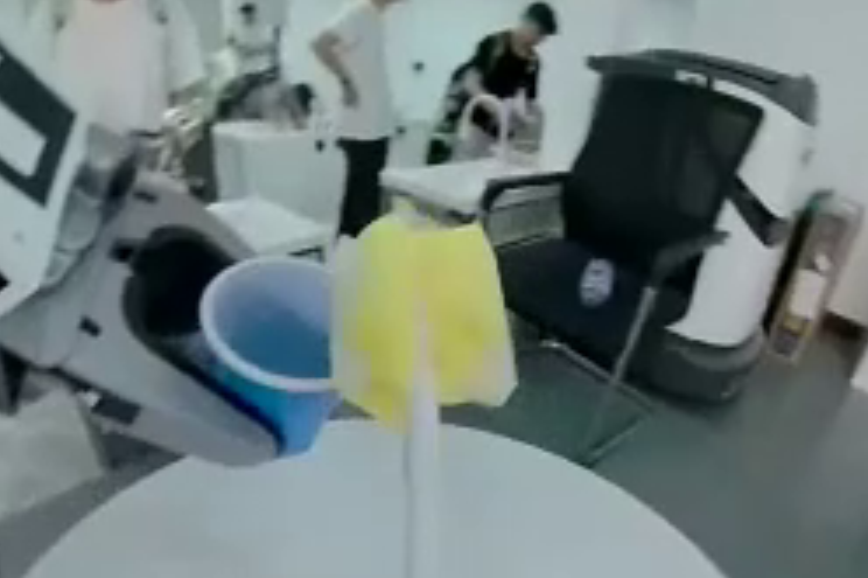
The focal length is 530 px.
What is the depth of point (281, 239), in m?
1.32
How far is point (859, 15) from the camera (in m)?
1.75
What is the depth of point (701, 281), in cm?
145.4
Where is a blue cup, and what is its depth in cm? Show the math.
Position in the image: (267, 313)
Edges: (263, 259), (273, 431)
Apparent size = √((273 − 263)² + (431 − 259)²) = 172 px
Real size ≈ 7.4 cm
Depth = focal length × real size ÷ apparent size = 530 × 7.4 ÷ 172 = 22.8 cm
